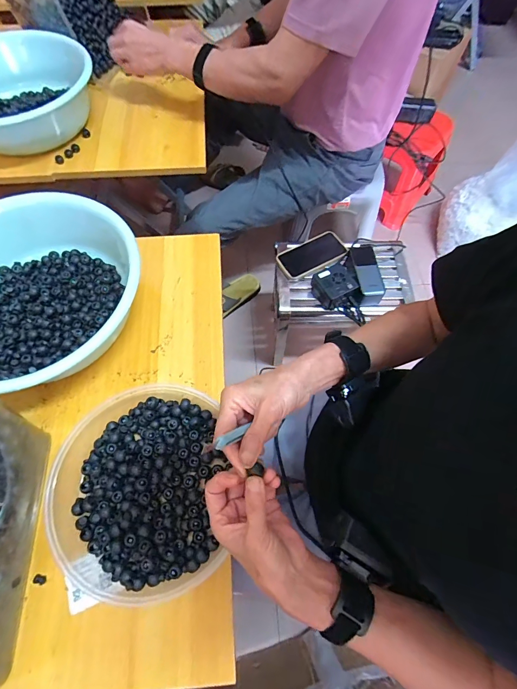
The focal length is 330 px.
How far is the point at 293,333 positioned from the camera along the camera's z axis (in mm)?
1083

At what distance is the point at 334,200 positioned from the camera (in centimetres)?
89.3

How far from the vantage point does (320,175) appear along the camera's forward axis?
2.684ft

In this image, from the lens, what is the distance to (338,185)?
33.25 inches

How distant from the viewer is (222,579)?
15.70 inches

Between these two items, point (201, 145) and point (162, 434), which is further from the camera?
point (201, 145)

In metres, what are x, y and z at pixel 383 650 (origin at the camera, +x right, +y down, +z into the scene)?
(0.108, 0.263, 0.285)

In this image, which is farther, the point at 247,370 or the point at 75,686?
the point at 247,370

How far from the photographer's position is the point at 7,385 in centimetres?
36.5

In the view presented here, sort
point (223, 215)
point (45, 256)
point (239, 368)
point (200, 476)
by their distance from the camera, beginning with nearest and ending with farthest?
point (200, 476) < point (45, 256) < point (223, 215) < point (239, 368)

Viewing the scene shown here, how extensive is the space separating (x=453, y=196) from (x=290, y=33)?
874 mm

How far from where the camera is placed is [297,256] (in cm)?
80.5

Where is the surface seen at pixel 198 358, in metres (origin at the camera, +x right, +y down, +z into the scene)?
(-0.090, 0.021, 0.494)

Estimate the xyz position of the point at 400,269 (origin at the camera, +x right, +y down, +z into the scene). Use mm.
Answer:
(343, -181, 803)

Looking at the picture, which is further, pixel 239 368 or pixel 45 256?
pixel 239 368

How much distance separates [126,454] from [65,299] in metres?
0.263

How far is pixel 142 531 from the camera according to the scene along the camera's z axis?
37.2cm

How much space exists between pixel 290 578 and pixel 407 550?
0.393ft

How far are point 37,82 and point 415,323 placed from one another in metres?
0.924

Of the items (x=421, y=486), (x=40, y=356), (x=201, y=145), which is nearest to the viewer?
(x=421, y=486)

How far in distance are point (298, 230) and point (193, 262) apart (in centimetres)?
49.5

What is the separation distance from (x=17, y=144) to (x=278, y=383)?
29.57 inches

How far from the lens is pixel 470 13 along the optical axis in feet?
5.123
